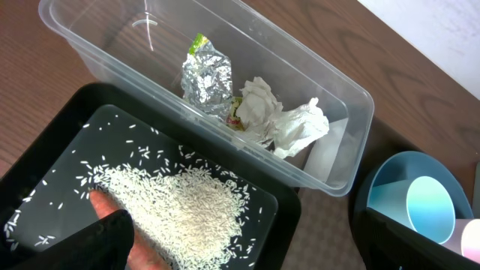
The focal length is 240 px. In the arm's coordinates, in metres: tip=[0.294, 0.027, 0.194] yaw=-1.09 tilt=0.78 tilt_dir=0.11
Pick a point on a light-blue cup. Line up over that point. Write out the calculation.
Light-blue cup: at (414, 201)
Spot straight below the gripper: (181, 207)
Gap right in the image ≈ 0.289 m
Gap up in the image ≈ 0.008 m
Image right, in the arm's axes = (cos(yaw), sin(yaw)) = (cos(-1.09), sin(-1.09)) = (0.462, -0.887)
Image up, in the arm's axes = (-sin(yaw), cos(yaw)) = (0.887, 0.462)
Move = gap right · image right + gap up · image up = 0.289 · (0.462, -0.887) + 0.008 · (0.887, 0.462) = (0.141, -0.253) m
Goal = tip + move = (0.294, 0.027) + (0.141, -0.253) = (0.435, -0.226) m
Distance to move = √(0.141² + (-0.253)²) = 0.290 m
Lined up before the move (within 0.02 m)? 0.290 ≥ 0.02, so no
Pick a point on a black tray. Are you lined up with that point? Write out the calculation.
Black tray: at (64, 138)
Spot straight below the gripper: (181, 207)
Gap right in the image ≈ -0.123 m
Gap up in the image ≈ 0.067 m
Image right, in the arm's axes = (cos(yaw), sin(yaw)) = (cos(-1.09), sin(-1.09)) = (0.462, -0.887)
Image up, in the arm's axes = (-sin(yaw), cos(yaw)) = (0.887, 0.462)
Move = gap right · image right + gap up · image up = -0.123 · (0.462, -0.887) + 0.067 · (0.887, 0.462) = (0.003, 0.140) m
Goal = tip + move = (0.294, 0.027) + (0.003, 0.140) = (0.297, 0.167) m
Distance to move = √(0.003² + 0.140²) = 0.140 m
Lined up (within 0.02 m)? 0.140 ≥ 0.02, so no
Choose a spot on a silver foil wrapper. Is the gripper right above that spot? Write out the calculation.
Silver foil wrapper: at (207, 66)
Spot straight below the gripper: (181, 207)
Gap right in the image ≈ 0.013 m
Gap up in the image ≈ 0.160 m
Image right, in the arm's axes = (cos(yaw), sin(yaw)) = (cos(-1.09), sin(-1.09)) = (0.462, -0.887)
Image up, in the arm's axes = (-sin(yaw), cos(yaw)) = (0.887, 0.462)
Move = gap right · image right + gap up · image up = 0.013 · (0.462, -0.887) + 0.160 · (0.887, 0.462) = (0.148, 0.062) m
Goal = tip + move = (0.294, 0.027) + (0.148, 0.062) = (0.442, 0.089) m
Distance to move = √(0.148² + 0.062²) = 0.160 m
Lined up (within 0.02 m)? 0.160 ≥ 0.02, so no
